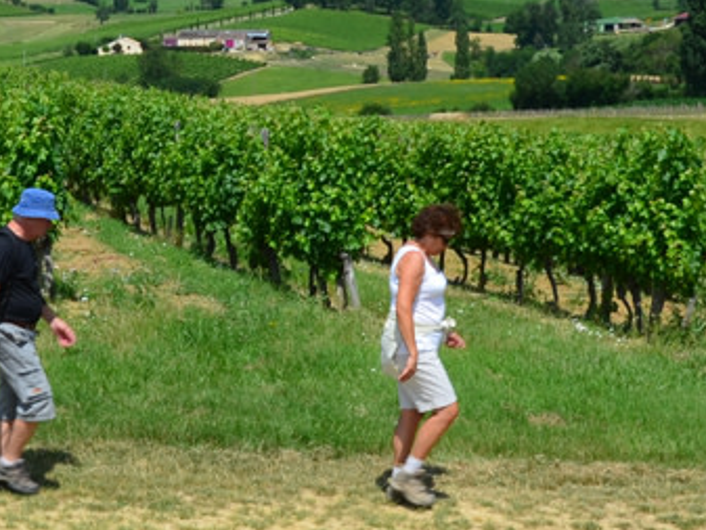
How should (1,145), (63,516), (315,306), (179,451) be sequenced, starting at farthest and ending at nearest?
(1,145) → (315,306) → (179,451) → (63,516)

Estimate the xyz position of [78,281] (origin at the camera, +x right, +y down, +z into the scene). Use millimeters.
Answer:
(-3219, 193, 19884)

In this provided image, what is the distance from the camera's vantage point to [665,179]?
24454 millimetres

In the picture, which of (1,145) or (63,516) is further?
(1,145)

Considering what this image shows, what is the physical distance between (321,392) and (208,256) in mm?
12389

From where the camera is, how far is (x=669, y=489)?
11.7 metres

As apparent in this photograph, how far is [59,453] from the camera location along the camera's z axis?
11.6 m

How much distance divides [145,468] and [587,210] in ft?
47.0

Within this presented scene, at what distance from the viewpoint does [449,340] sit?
10.2 metres

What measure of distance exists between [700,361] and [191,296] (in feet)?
18.1

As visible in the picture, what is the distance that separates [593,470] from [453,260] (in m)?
24.9

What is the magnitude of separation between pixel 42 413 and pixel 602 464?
14.3 ft

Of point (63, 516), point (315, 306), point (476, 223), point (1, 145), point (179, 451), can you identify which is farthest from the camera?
point (476, 223)

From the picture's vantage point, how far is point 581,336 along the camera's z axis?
1842cm

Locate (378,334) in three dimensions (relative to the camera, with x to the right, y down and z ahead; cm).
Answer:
(23, 68, 1689)

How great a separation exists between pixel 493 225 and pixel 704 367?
1267cm

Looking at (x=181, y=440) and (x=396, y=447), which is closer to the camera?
(x=396, y=447)

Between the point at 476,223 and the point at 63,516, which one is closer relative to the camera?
the point at 63,516

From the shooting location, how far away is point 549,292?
32515 mm

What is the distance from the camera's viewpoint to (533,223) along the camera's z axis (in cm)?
2648

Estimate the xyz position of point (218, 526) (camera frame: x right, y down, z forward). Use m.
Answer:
(-0.78, 1.53, 9.94)

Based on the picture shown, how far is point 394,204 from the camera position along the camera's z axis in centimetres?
2947

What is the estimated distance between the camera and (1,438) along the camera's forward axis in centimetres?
1035
